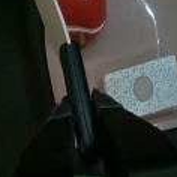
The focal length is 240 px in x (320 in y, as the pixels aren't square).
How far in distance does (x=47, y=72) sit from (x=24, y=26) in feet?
0.135

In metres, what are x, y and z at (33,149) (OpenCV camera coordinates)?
(-0.020, 0.017, 0.087)

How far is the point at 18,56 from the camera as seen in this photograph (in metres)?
0.226

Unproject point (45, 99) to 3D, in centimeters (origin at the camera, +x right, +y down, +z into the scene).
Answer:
(-4.1, 0.8, 22.6)

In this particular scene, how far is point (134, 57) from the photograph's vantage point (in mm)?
234

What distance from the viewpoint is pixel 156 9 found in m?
0.239

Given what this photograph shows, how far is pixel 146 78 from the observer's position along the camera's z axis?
217 mm

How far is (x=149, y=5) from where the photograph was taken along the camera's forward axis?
0.238m

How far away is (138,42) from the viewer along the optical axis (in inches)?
9.25

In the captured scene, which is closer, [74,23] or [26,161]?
[26,161]

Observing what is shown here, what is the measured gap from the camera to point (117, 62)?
9.14 inches

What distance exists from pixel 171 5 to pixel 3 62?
174 mm

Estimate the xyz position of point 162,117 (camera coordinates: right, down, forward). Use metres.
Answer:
(0.071, 0.021, 0.228)

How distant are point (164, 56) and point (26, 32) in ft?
0.453

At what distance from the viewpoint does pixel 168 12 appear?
0.786 feet

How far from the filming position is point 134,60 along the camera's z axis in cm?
23.3

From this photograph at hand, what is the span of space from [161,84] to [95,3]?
0.270 feet

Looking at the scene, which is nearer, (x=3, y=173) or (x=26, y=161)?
(x=26, y=161)

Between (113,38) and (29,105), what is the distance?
0.095m

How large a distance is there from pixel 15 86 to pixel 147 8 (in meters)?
0.143
